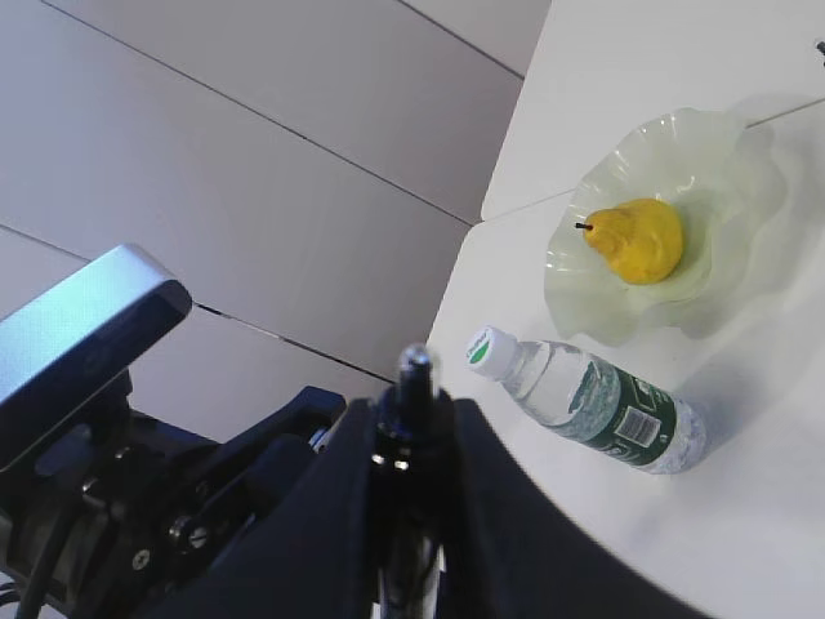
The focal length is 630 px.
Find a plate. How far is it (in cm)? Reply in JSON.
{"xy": [722, 155], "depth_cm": 51.5}
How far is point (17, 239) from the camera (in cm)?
113.1
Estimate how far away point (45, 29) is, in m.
1.180
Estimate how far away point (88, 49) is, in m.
1.208
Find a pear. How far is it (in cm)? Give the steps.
Position in the image: (633, 239)
Edges: (600, 255), (684, 229)
Span in the image = √((684 − 600)² + (255 − 229)²) = 88 px
True span ≈ 7.0 cm
Distance = focal length × true span / span in the image = 630 × 7.0 / 88 = 50.1 cm
